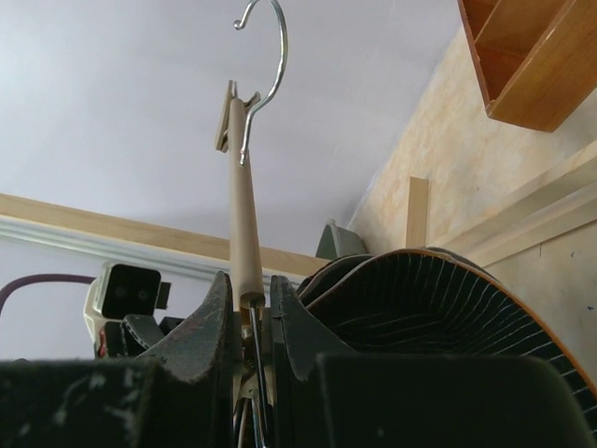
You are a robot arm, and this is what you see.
The bar at (242, 215) has a depth from the camera of 0.15 m.
The underwear at (437, 298) appears at a camera distance of 0.19 m.
Along the camera's viewing axis, pixel (566, 343) is 0.24 m out.
Measured from the camera, pixel (103, 24) is 0.55 m away.
The scene depth at pixel (20, 323) is 0.85 m.
Measured from the camera, the closer of pixel (471, 391) and pixel (77, 344) is pixel (471, 391).
